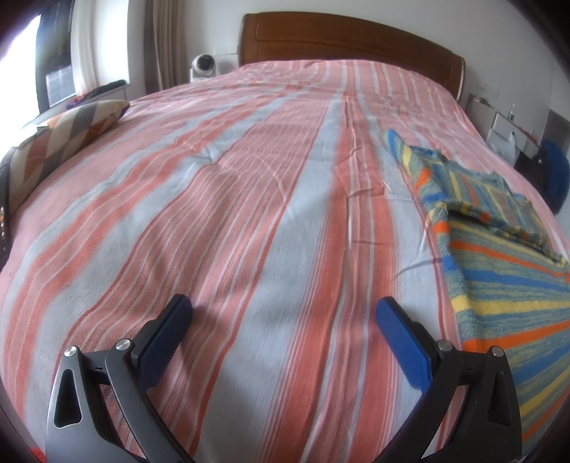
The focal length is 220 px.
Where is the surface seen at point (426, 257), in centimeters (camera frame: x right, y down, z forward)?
(9.5, 1.4, 12.2)

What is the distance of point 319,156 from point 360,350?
181mm

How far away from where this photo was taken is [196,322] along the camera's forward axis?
9.0 cm

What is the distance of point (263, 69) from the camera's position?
3.912 ft

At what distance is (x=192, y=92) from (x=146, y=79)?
1657 mm

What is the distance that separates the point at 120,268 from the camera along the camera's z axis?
0.337ft

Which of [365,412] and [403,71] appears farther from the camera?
[403,71]

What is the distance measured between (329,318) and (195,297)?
0.064 m

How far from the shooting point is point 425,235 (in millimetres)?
137

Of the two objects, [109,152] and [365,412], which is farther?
[109,152]

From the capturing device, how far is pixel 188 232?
128 mm

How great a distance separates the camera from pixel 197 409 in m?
0.061

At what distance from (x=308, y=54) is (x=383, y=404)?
176.8 centimetres

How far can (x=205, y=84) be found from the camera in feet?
2.148

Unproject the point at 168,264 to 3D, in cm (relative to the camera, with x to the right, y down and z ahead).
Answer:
(-6.3, 1.6, 11.0)

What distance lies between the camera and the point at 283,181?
17.2cm

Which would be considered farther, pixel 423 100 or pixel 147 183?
pixel 423 100

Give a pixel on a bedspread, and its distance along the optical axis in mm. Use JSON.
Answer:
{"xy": [249, 199], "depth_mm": 153}
